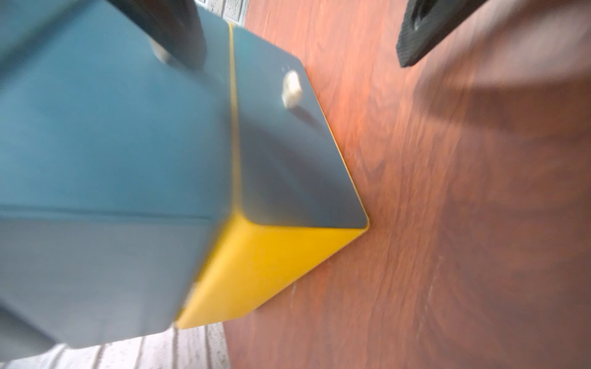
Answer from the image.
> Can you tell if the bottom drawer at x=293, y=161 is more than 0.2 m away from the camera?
No
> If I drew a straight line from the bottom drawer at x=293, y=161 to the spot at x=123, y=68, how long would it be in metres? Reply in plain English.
Straight line: 0.082 m.
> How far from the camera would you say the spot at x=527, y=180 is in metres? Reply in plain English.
0.068 m, roughly.
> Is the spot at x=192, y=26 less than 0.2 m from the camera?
Yes
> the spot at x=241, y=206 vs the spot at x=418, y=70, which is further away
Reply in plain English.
The spot at x=418, y=70, by depth.
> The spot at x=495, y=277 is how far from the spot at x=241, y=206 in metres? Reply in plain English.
Roughly 0.092 m.
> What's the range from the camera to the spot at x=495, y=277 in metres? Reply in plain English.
It's roughly 0.071 m from the lens.
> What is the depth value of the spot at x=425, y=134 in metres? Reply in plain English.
Looks like 0.099 m.
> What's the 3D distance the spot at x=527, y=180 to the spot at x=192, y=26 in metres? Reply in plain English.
That's roughly 0.133 m.
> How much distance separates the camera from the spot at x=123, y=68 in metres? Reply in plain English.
It's about 0.087 m away.
